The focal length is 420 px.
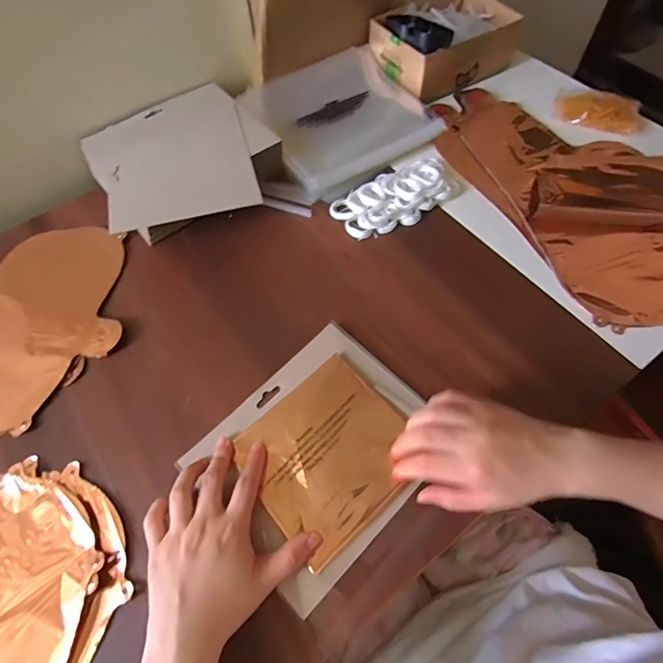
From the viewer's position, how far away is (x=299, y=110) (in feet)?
1.911

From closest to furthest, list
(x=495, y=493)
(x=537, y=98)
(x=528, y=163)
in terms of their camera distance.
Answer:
(x=495, y=493)
(x=528, y=163)
(x=537, y=98)

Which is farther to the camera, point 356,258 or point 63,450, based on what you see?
point 356,258

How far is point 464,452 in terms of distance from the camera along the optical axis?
1.003 feet

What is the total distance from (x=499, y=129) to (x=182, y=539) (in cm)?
60.3

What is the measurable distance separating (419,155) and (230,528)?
0.490m

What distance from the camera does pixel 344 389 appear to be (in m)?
0.394

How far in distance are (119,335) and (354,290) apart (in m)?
0.247

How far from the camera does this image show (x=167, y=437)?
0.388 m

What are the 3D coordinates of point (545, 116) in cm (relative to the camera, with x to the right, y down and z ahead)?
(29.8, -30.1, 59.0)

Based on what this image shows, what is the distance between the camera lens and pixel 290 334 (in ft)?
1.426

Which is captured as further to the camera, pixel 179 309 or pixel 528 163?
pixel 528 163

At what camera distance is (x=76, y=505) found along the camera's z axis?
35.5 centimetres

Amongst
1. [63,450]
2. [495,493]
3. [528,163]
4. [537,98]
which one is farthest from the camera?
[537,98]

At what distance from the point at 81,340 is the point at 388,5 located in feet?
1.977

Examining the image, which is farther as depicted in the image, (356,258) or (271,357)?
(356,258)

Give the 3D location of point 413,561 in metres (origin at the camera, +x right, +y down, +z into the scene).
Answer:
(0.098, 0.277, 0.508)

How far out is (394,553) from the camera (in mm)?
510

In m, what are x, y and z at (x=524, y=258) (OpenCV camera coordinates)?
(0.215, -0.082, 0.471)

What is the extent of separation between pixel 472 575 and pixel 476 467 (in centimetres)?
26.1

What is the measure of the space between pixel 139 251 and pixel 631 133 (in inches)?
25.47

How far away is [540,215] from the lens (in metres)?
0.491

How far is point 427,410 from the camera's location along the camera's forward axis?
1.096 feet
